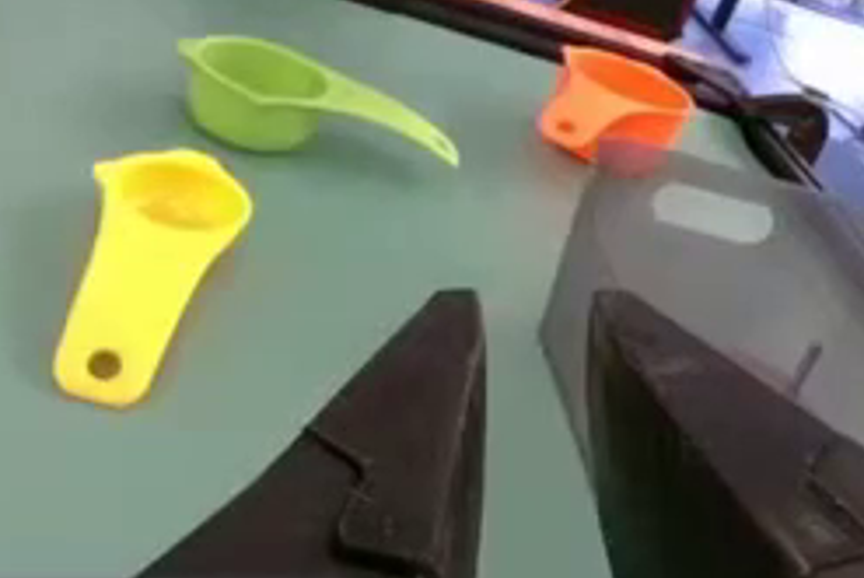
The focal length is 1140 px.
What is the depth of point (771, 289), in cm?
49.9
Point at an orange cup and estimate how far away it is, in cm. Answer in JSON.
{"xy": [617, 99], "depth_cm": 68.4}
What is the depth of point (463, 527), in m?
0.076
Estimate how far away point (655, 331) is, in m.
0.094
